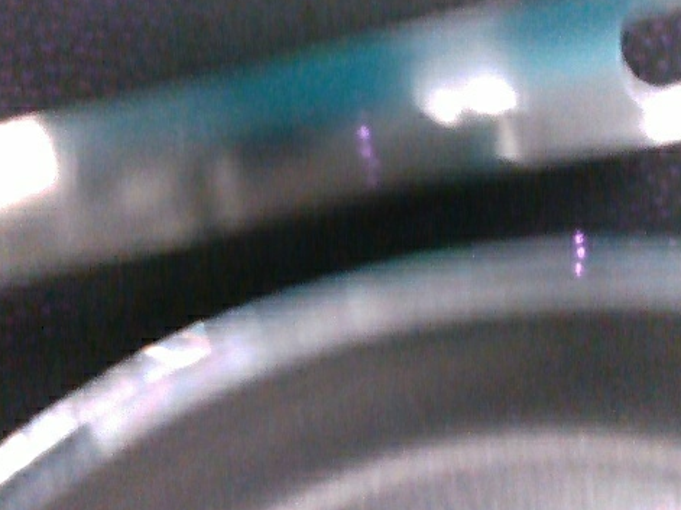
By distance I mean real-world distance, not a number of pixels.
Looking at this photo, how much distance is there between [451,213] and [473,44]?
0.026 metres

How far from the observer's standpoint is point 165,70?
139mm

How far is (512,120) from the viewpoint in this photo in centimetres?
12.9

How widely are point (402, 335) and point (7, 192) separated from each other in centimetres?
5.9

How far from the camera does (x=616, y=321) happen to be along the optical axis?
107 millimetres

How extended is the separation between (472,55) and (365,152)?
0.069 ft

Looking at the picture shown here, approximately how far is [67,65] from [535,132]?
0.240ft

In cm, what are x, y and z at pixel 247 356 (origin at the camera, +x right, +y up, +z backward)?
(-1.1, -1.2, -10.6)

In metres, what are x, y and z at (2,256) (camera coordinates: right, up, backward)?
(-0.048, 0.000, -0.126)

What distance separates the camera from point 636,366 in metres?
0.116

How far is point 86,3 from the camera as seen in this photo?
0.139 meters

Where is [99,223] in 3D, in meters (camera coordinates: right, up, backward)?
(-0.035, 0.005, -0.127)

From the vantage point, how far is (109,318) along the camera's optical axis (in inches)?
5.47

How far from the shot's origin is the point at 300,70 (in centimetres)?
12.7

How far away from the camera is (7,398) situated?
0.140m

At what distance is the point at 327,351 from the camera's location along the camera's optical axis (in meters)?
0.108

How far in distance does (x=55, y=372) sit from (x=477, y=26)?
8.3cm

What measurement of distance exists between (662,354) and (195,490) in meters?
0.065
